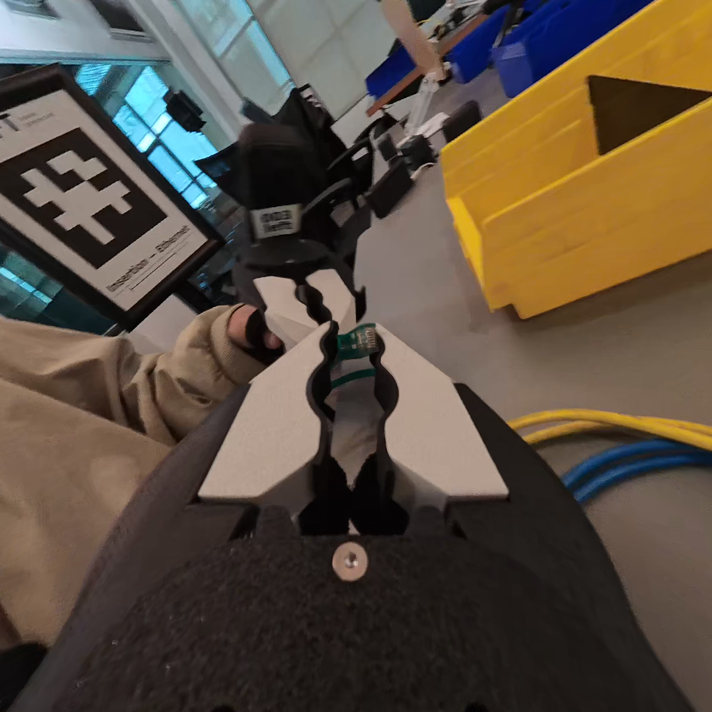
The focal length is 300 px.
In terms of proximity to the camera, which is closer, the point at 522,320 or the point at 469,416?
the point at 469,416

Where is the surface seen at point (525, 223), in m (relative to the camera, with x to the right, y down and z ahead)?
(0.104, -0.081, 0.183)

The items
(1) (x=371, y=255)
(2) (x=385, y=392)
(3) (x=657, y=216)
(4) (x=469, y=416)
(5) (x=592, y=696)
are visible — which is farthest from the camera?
(1) (x=371, y=255)

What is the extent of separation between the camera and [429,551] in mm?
51

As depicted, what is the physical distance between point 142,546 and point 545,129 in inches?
17.14

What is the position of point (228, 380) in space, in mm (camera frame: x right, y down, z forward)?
(-140, 27, 327)

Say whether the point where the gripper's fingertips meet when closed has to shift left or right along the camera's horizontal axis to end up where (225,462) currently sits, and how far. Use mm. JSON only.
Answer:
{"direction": "left", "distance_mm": 30}

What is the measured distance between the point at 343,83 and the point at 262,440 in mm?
5344

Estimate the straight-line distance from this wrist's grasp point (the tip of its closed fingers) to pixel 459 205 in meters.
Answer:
0.267

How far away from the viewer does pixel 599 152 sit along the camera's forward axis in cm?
31.2

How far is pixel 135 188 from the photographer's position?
1.620 feet

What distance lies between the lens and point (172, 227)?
531 mm

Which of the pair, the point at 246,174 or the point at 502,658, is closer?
the point at 502,658

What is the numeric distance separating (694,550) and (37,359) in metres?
0.530

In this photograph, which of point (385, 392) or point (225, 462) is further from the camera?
point (385, 392)

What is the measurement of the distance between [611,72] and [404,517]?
0.426 metres

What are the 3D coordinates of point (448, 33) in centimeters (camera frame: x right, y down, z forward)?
(55.1, -192.4, 178.0)

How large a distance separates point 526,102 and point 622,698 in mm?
412

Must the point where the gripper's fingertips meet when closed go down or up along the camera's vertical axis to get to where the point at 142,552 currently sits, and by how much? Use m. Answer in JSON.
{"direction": "down", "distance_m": 0.051}

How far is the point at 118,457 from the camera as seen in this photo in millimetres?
292

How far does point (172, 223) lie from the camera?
0.530 meters

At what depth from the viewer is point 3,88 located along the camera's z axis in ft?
1.303

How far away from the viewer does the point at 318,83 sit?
13.173 feet

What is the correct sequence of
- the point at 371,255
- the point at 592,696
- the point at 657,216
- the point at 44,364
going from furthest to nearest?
the point at 371,255 > the point at 44,364 > the point at 657,216 > the point at 592,696

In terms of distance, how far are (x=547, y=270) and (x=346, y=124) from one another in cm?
511.4

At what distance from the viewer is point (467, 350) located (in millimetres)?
264

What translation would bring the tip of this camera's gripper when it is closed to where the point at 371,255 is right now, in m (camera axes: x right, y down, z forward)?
(0.029, -0.164, 0.378)
